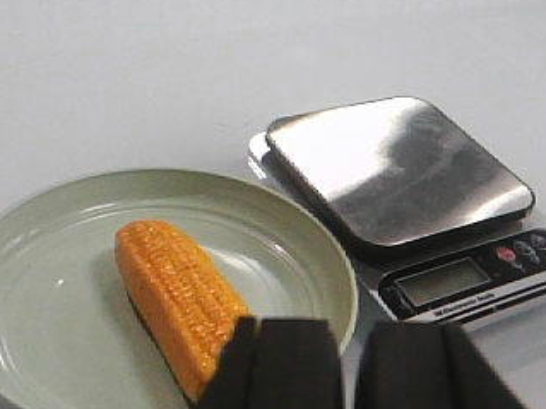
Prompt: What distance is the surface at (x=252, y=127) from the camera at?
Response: 62.0 cm

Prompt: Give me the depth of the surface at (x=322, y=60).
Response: 71.7 cm

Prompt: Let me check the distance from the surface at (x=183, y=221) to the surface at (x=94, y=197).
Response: 5.3 cm

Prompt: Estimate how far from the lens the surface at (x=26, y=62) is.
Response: 66.4 cm

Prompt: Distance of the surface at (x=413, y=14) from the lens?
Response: 81.8 cm

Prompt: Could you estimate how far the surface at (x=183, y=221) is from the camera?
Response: 50.8 cm

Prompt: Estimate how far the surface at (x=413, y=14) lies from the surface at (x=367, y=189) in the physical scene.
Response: 37.1 cm

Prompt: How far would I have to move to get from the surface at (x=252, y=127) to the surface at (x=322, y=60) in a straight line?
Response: 13.1 cm

